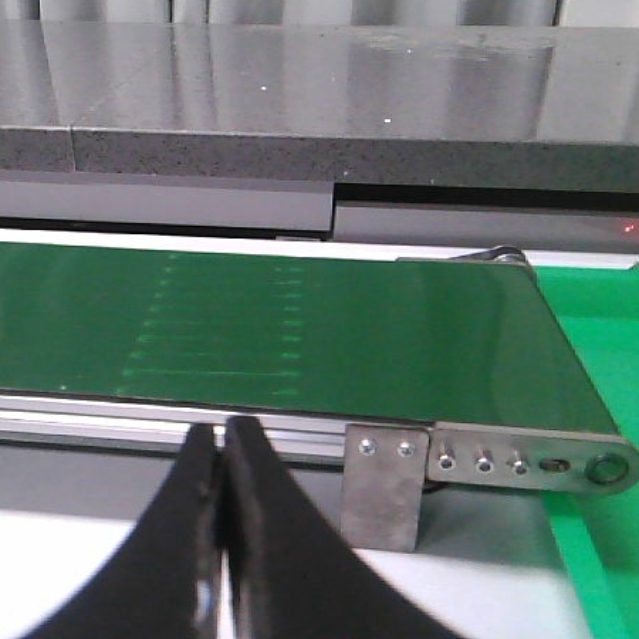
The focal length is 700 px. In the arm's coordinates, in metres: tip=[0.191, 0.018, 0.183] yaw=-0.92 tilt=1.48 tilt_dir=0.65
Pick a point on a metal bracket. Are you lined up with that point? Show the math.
Metal bracket: pixel (384, 455)
Where the gripper would land if lowered vertically: below the picture
Offset right in the picture ≈ 0.068 m
Offset up in the picture ≈ 0.143 m
Picture right, in the arm's axes = (cos(yaw), sin(yaw)) = (cos(-0.92), sin(-0.92)) = (0.606, -0.796)
Picture up, in the arm's axes = (-sin(yaw), cos(yaw)) = (0.796, 0.606)
Move = offset right × picture right + offset up × picture up = 0.068 × (0.606, -0.796) + 0.143 × (0.796, 0.606) = (0.155, 0.033) m
New position = tip + move = (0.191, 0.018) + (0.155, 0.033) = (0.346, 0.051) m
Distance to move = √(0.155² + 0.033²) = 0.158 m
Lined up (within 0.02 m)? 0.158 ≥ 0.02, so no
